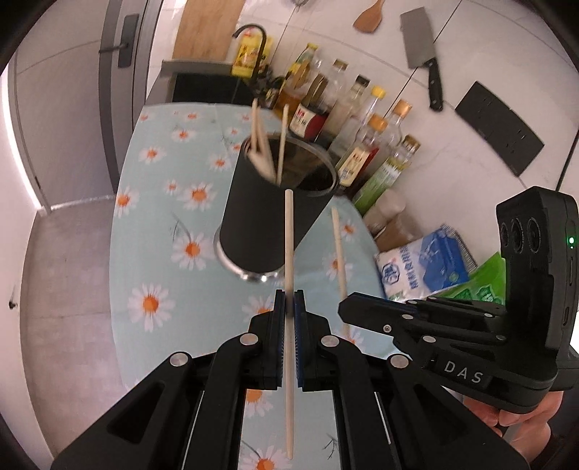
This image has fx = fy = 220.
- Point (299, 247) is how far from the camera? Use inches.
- 14.4 inches
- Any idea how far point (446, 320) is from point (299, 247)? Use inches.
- 10.5 inches
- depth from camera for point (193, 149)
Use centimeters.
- 41.3 centimeters
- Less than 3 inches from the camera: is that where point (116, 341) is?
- nope
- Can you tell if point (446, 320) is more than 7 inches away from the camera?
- nope
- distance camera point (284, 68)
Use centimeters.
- 75.3 centimeters
